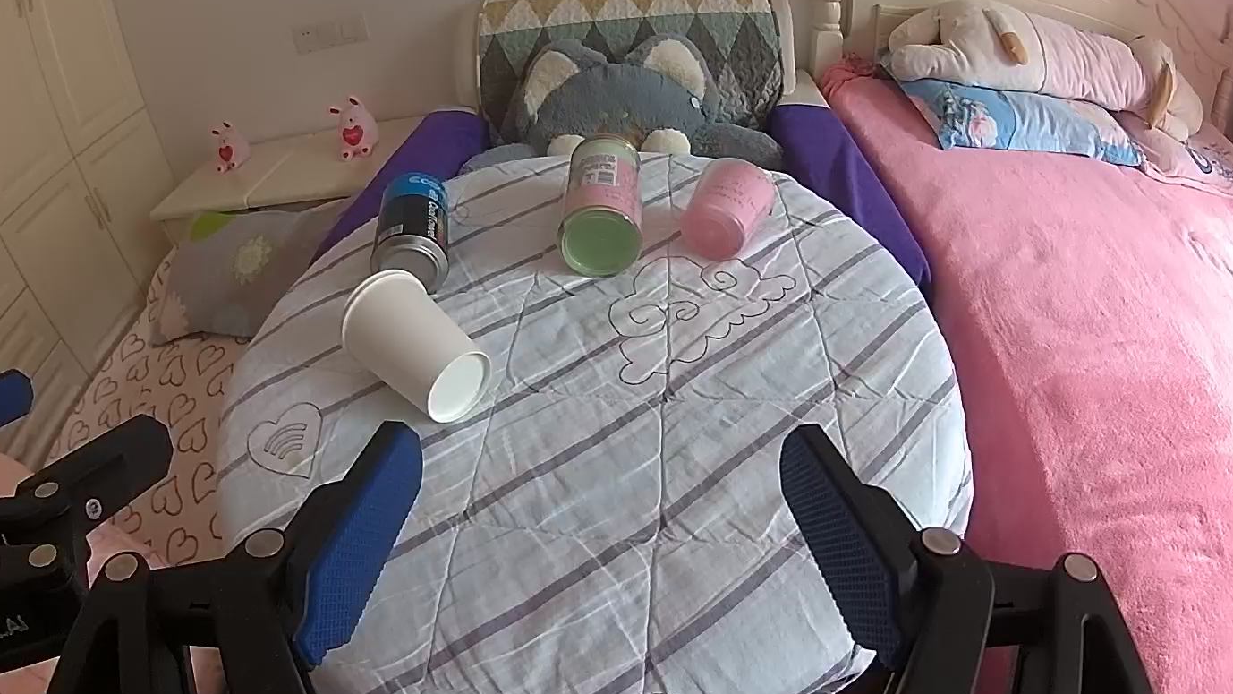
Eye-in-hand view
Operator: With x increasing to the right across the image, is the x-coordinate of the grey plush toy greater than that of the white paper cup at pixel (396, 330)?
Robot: yes
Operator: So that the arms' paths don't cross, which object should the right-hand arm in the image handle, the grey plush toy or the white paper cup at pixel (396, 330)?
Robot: the grey plush toy
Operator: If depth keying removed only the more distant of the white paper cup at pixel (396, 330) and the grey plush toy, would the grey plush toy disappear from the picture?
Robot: yes
